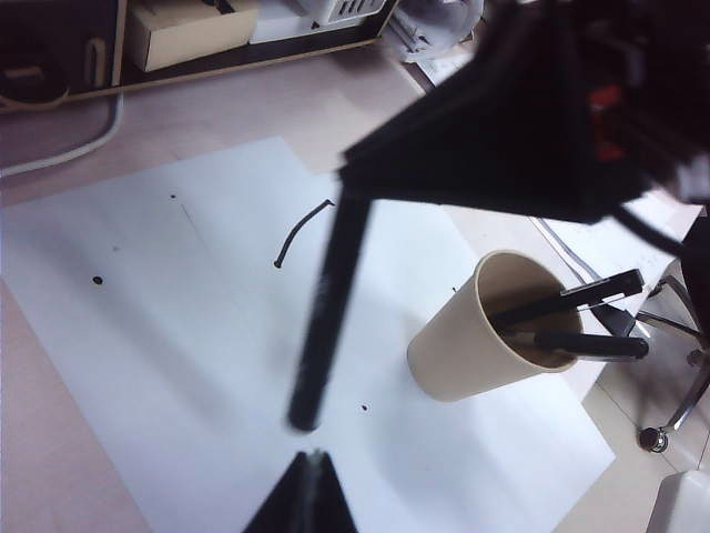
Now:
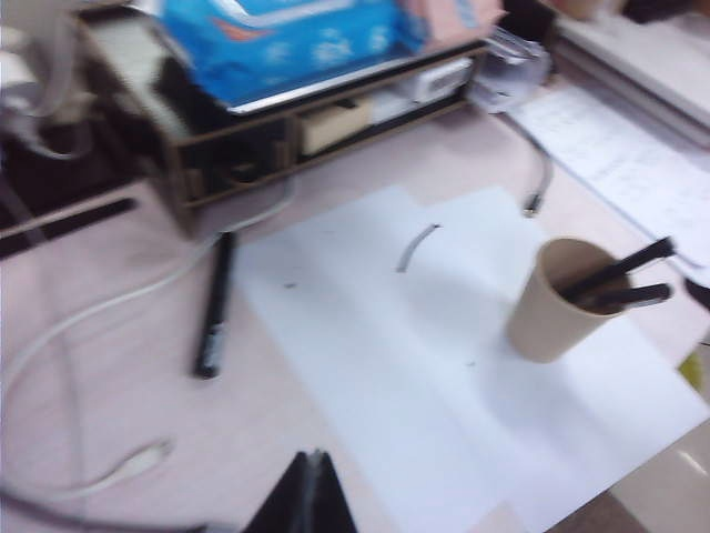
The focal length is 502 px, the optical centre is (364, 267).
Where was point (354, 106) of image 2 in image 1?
[229, 10]
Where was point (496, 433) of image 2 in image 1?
[390, 508]
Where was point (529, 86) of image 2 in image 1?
[450, 37]
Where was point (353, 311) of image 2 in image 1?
[201, 324]
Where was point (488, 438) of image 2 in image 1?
[380, 515]
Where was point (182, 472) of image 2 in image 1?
out of view
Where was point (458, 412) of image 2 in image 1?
[343, 480]
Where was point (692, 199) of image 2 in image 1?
hidden
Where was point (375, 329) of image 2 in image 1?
[233, 353]
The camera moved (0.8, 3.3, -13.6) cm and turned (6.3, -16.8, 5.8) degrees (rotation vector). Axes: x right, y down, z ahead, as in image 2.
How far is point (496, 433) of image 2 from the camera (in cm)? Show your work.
In image 1: (390, 508)
Lens distortion: small
Corrected for the turn = (390, 508) rotated by (-6.3, 16.8, -5.8) degrees = (583, 588)
Parallax in y = 588 - 433 = 155 px
Pixels from centre = 588 - 267 = 321 px
Depth = (focal length × move down - pixels from centre × move ahead) / parallax = (502 × 3.3 - 321 × (-13.6)) / 155 = (1656.6 - (-4365.6)) / 155 = 6022.2 / 155 = 38.9 cm
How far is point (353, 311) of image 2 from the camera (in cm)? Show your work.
In image 1: (201, 324)
Lens distortion: small
Corrected for the turn = (201, 324) rotated by (-6.3, 16.8, -5.8) degrees = (361, 386)
Parallax in y = 386 - 311 = 75 px
Pixels from centre = 386 - 267 = 119 px
Depth = (focal length × move down - pixels from centre × move ahead) / parallax = (502 × 3.3 - 119 × (-13.6)) / 75 = (1656.6 - (-1618.4)) / 75 = 3275 / 75 = 43.7 cm
